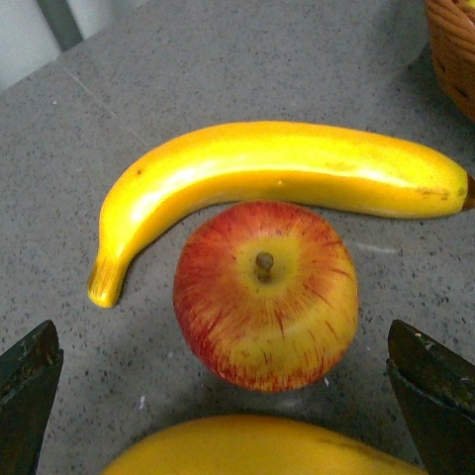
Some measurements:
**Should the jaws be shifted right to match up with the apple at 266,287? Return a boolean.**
True

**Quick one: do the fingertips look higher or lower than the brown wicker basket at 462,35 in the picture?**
The fingertips are lower in the picture.

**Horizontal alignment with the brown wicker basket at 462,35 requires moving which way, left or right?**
Right, I think.

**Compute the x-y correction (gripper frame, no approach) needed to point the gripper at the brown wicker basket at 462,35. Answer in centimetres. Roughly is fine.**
Move 12 centimetres right and 6 centimetres up.

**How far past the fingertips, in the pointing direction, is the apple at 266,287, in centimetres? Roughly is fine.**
3 centimetres in the pointing direction.

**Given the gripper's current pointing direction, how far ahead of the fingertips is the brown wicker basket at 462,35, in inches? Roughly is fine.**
It's 5 inches.

